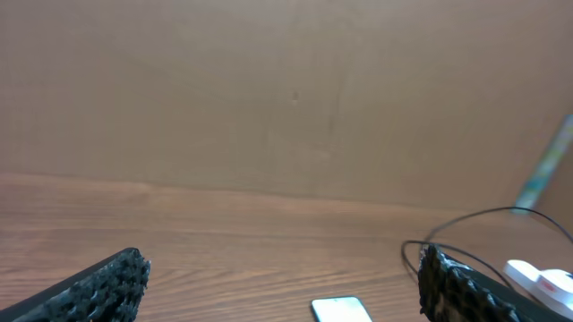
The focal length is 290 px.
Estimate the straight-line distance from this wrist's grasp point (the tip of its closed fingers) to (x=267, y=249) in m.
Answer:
0.41

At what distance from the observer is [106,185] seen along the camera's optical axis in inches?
22.35

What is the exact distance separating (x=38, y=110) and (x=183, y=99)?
0.25 m

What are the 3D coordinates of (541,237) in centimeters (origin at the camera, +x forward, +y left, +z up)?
(78.6, -69.3, -20.8)

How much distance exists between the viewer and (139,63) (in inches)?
20.88

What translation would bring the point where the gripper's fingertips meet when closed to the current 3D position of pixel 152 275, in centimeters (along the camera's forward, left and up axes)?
(29.3, 18.0, -11.9)

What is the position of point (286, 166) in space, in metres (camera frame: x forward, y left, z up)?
(0.677, 0.003, -0.012)

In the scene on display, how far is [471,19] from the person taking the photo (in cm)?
63.9

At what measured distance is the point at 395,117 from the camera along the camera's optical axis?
27.27 inches

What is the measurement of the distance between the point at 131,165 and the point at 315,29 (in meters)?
0.46

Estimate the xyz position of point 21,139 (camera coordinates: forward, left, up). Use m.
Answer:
(0.533, 0.491, 0.040)

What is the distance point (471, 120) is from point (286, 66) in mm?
508

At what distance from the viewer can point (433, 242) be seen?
63.3 centimetres

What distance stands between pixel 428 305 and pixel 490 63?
2.604 ft

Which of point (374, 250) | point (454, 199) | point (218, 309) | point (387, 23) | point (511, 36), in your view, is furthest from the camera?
point (454, 199)

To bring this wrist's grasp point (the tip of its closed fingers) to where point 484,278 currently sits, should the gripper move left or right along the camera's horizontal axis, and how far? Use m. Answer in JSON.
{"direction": "right", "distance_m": 0.051}

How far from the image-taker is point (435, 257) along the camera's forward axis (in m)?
0.09

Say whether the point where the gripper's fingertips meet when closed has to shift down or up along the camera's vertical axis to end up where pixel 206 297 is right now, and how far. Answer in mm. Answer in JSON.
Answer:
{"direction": "down", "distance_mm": 142}

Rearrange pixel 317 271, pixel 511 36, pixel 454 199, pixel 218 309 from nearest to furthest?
pixel 218 309, pixel 317 271, pixel 511 36, pixel 454 199

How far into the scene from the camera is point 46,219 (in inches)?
17.50

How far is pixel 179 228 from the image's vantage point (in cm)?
49.4

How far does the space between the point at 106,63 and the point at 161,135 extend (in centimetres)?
15.8

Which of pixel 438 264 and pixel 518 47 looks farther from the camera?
pixel 518 47

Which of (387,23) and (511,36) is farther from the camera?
(511,36)

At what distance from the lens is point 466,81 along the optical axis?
69.7 cm

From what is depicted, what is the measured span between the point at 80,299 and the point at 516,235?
960 millimetres

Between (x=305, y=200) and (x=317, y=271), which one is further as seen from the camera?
(x=305, y=200)
